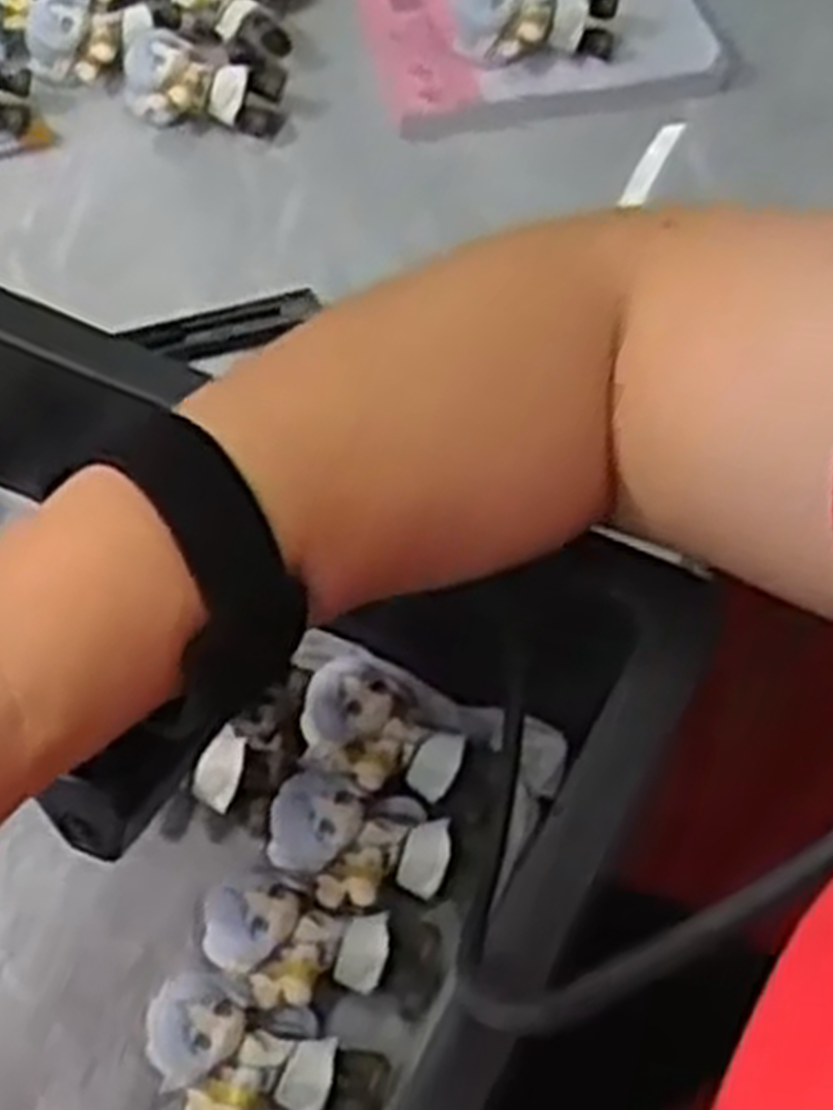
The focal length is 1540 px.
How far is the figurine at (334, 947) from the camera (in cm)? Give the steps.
Opposite edges: (199, 925), (439, 986)
True span ≈ 6.7 cm
Apparent span = √((439 - 199)² + (986 - 925)²) = 248 px
Depth = focal length × true span / apparent span = 1540 × 6.7 / 248 = 41.6 cm
